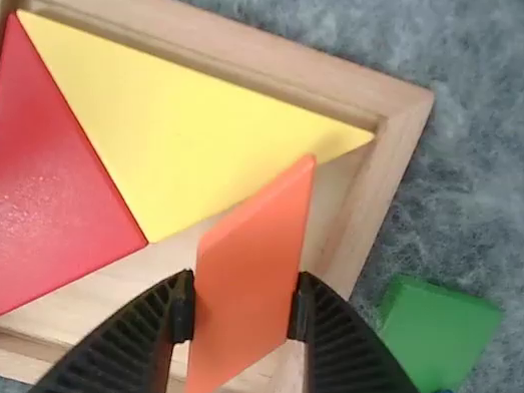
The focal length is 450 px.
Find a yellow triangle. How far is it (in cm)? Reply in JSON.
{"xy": [178, 136], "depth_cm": 12.7}
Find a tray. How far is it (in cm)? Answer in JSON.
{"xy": [208, 42], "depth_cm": 11.8}
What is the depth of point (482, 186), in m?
0.137
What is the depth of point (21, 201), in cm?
13.5
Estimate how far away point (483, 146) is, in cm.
13.3
